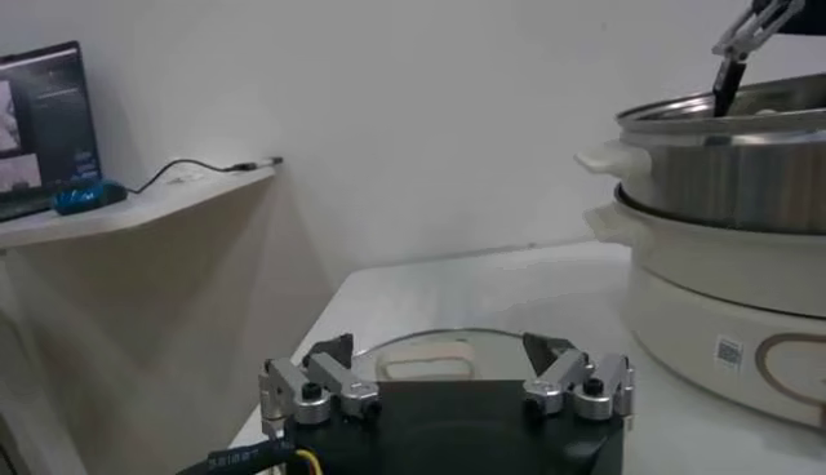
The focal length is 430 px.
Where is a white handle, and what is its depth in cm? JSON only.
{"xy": [617, 159], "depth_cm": 33.8}
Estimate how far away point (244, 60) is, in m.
0.69
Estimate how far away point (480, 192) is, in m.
0.71
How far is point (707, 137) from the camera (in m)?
0.28
